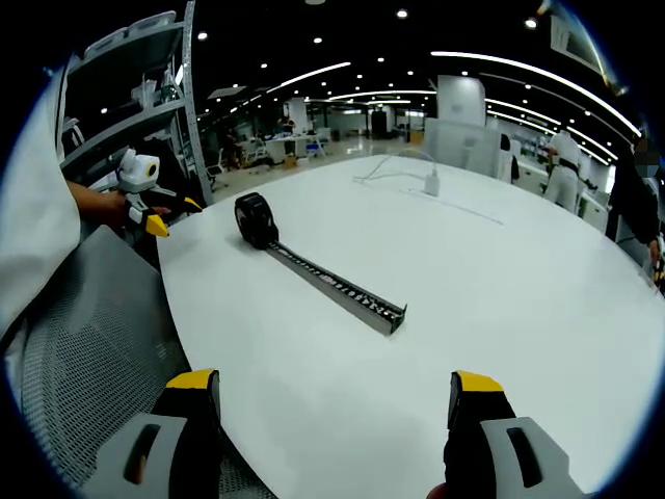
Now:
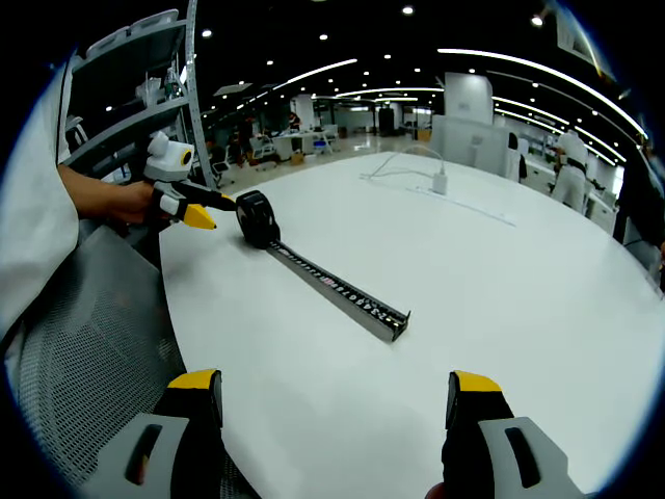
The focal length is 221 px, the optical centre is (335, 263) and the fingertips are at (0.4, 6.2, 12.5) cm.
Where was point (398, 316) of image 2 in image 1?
[395, 309]
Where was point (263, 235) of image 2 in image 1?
[262, 236]
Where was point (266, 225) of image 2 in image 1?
[265, 226]
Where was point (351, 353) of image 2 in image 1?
[351, 346]
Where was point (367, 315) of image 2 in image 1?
[365, 310]
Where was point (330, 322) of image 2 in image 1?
[329, 318]
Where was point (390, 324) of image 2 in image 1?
[387, 318]
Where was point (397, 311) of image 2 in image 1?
[394, 305]
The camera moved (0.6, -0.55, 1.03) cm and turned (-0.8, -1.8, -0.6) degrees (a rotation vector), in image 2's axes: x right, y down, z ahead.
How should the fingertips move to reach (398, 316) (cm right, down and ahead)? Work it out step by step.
Same point in image 1: (395, 309)
Lens distortion: small
Corrected for the turn = (395, 309) rotated by (0.8, 1.8, 0.6) degrees = (402, 307)
Parallax in y = 307 - 316 = -9 px, too small to triangulate
Depth ≈ 19.7 cm
Right of the camera ≈ 5.9 cm
Down from the camera ≈ 4.9 cm
From the fingertips = (right, down, depth) - fingertips = (5.9, 4.9, 19.7) - (0.4, 6.2, 12.5) = (5.5, -1.3, 7.2) cm
Between the fingers? no
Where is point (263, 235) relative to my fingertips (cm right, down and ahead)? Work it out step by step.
Same point in image 1: (262, 236)
Lens distortion: small
Corrected for the turn = (262, 236) rotated by (0.8, 1.8, 0.6) degrees = (270, 232)
Parallax in x = 270 - 263 = 7 px, too small to triangulate
Depth ≈ 33.3 cm
Right of the camera ≈ -11.3 cm
Down from the camera ≈ -4.5 cm
From the fingertips = (right, down, depth) - fingertips = (-11.3, -4.5, 33.3) - (0.4, 6.2, 12.5) = (-11.7, -10.7, 20.8) cm
Between the fingers? no
